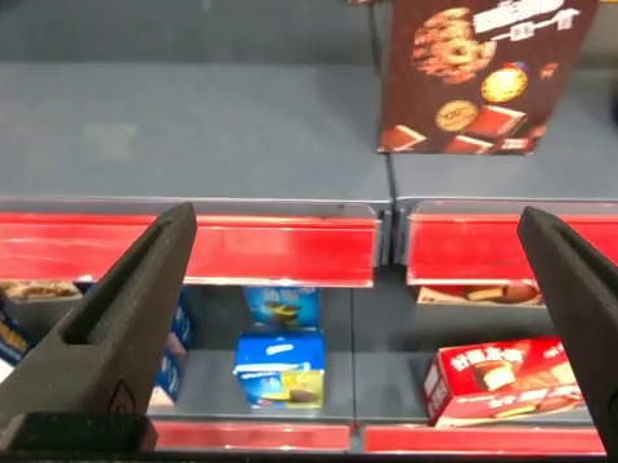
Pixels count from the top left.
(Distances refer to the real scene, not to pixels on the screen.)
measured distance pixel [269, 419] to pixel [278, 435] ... 2cm.
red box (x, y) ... [506, 378]
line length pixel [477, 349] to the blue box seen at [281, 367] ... 22cm.
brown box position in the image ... [479, 71]
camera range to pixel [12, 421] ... 6cm.
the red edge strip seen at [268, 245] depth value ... 24cm.
